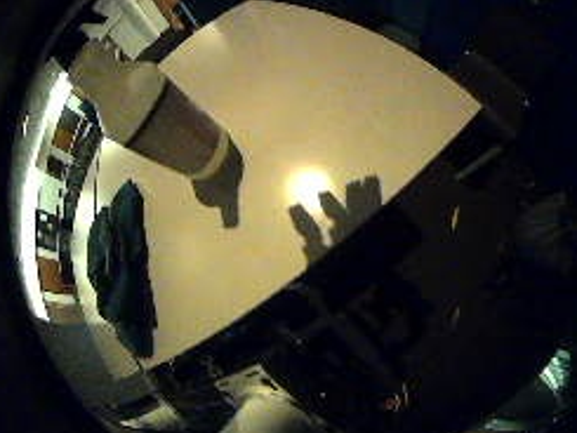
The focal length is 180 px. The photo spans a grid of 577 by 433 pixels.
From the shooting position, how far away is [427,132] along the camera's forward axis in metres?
0.141

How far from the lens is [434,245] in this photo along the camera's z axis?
69.1cm

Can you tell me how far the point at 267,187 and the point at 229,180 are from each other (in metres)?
0.055

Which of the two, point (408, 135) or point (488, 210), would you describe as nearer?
point (408, 135)

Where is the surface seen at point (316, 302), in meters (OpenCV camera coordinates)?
(0.096, 0.332, 0.639)

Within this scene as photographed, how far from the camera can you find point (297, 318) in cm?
58.6

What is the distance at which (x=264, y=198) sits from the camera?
19.5 cm

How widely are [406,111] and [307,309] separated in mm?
655

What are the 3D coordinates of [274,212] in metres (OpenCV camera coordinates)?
(-0.015, -0.004, 0.189)

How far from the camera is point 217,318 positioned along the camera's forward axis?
0.646ft

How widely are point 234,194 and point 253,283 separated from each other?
103mm

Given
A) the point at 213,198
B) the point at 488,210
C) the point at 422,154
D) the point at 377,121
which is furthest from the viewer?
the point at 488,210

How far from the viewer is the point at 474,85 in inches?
12.40

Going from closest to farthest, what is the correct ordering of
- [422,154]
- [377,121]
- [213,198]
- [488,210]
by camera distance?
[422,154] → [377,121] → [213,198] → [488,210]

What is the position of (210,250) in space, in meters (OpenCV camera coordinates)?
(-0.095, 0.042, 0.211)

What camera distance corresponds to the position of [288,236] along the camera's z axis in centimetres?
18.0

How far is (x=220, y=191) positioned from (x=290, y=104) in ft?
0.468

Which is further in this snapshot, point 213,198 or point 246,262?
point 213,198

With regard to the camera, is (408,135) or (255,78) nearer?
(408,135)

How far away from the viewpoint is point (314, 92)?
195 mm

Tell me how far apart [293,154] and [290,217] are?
0.235 ft

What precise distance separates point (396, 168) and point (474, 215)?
3.297ft

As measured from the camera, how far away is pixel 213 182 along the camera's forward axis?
0.735ft
